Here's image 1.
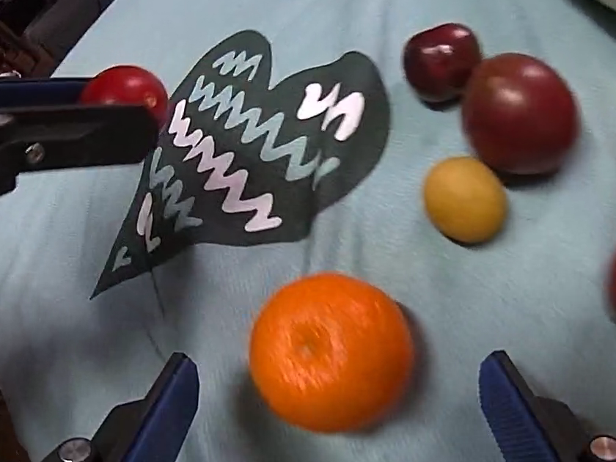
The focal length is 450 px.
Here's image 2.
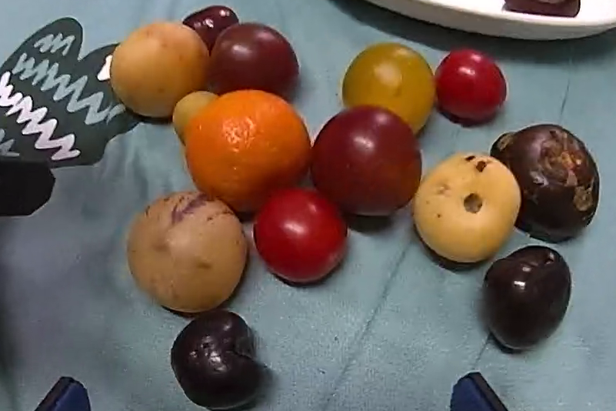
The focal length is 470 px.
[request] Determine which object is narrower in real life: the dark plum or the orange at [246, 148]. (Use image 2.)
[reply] dark plum
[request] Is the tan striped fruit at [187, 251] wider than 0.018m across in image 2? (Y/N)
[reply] Y
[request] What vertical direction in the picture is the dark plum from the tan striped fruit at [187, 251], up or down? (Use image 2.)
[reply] down
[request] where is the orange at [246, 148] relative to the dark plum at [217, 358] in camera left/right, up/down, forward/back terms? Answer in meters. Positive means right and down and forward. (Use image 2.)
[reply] (0.008, -0.067, 0.012)
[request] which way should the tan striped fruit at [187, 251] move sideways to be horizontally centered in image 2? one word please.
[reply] right
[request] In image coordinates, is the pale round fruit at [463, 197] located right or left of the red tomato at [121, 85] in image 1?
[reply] right
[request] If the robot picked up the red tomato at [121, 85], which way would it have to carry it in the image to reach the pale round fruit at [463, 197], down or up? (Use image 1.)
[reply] down
